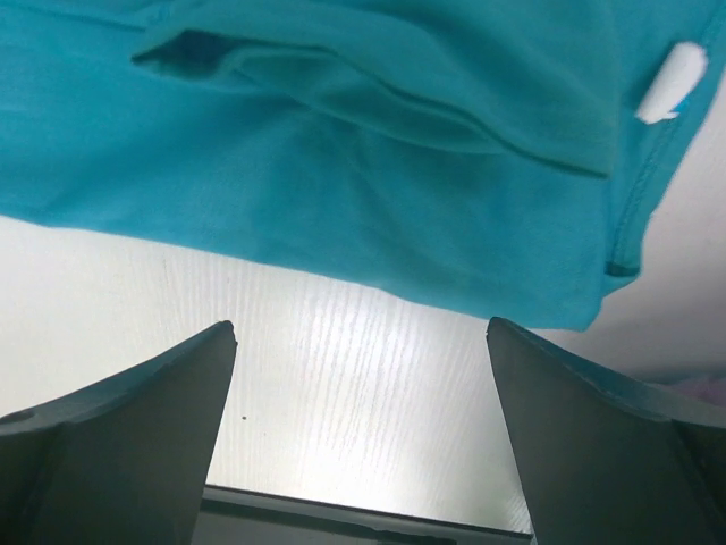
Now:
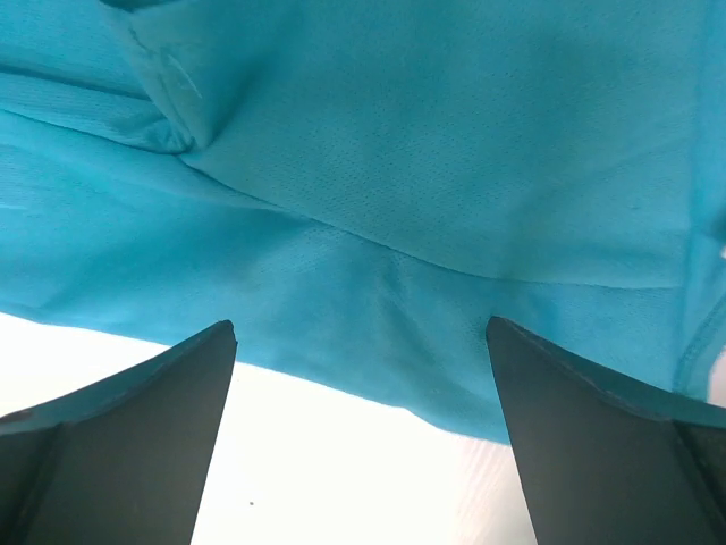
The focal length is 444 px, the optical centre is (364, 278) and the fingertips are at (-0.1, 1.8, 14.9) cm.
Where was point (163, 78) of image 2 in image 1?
out of view
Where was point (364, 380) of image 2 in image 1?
[343, 262]
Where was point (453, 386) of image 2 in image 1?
[421, 260]
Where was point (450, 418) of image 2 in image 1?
[424, 293]
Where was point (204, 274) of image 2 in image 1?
[195, 163]
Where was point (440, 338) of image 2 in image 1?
[407, 212]
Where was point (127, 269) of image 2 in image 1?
[123, 165]
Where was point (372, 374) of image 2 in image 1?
[348, 250]
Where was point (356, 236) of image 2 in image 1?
[329, 115]
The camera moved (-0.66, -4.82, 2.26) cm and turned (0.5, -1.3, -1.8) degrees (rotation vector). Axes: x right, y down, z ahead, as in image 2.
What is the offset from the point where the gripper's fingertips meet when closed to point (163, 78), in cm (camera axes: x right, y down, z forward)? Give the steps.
In image 1: out of view, so can't triangulate
Depth by eye ≈ 13.1 cm
Right of the camera = (x - centre x) · depth / focal length = (163 - 364) · 13.1 / 444 = -5.9 cm
Down from the camera = (y - centre y) · depth / focal length = (78 - 278) · 13.1 / 444 = -5.9 cm
Offset = (right, down, depth) - fingertips = (-5.9, -5.9, 13.1) - (-0.1, 1.8, 14.9) = (-5.8, -7.7, -1.8) cm
Would the fingertips close on that exact spot? no
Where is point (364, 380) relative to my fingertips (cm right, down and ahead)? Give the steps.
In image 1: (343, 262)
Lens distortion: small
With the camera's turn undone = (343, 262) rotated by (-0.5, 1.3, 1.8) degrees = (354, 265)
Disparity in y = 265 - 380 = -115 px
Pixels from centre = 265 - 278 = -13 px
Depth = (focal length · move down - pixels from centre · move ahead) / disparity = (444 · (-4.82) - (-13) · 2.26) / (-115) = (-2140.08 - (-29.38)) / (-115) = -2110.7 / (-115) = 18.4 cm
Right of the camera = (x - centre x) · depth / focal length = (364 - 364) · 18.4 / 444 = 0.0 cm
Down from the camera = (y - centre y) · depth / focal length = (380 - 278) · 18.4 / 444 = 4.2 cm
Offset = (right, down, depth) - fingertips = (0.0, 4.2, 18.4) - (-0.1, 1.8, 14.9) = (0.1, 2.4, 3.5) cm
Would the fingertips close on that exact spot? no
